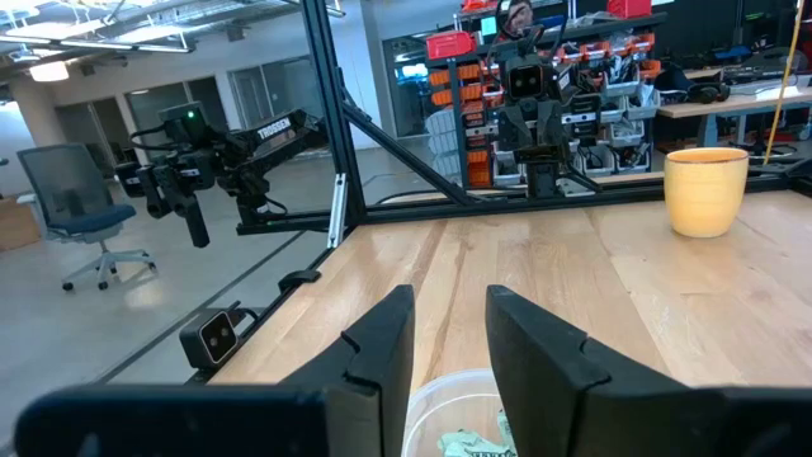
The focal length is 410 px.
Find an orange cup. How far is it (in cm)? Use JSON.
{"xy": [706, 170], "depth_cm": 48.9}
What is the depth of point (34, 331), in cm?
272.0
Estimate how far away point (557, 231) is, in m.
0.63
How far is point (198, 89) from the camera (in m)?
5.23
